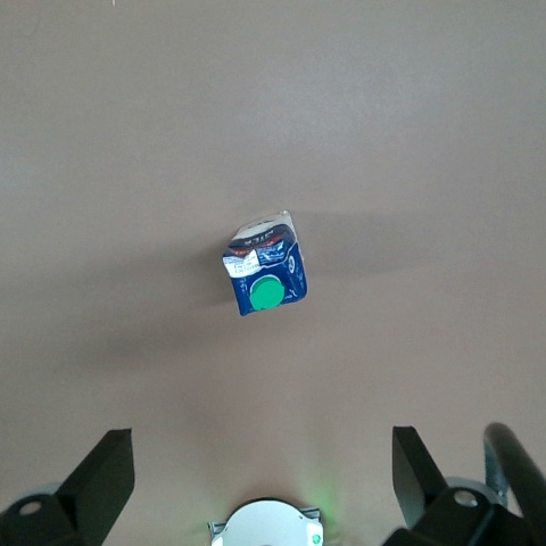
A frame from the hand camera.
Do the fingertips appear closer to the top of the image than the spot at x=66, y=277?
No

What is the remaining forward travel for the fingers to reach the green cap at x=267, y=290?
Roughly 26.9 cm

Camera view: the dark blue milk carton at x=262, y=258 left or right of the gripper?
Left

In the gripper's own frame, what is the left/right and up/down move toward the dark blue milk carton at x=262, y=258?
Left 1.5 cm; up 4.4 cm

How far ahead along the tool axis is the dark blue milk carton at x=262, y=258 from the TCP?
Roughly 26.8 cm

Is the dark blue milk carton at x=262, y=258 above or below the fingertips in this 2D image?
Above

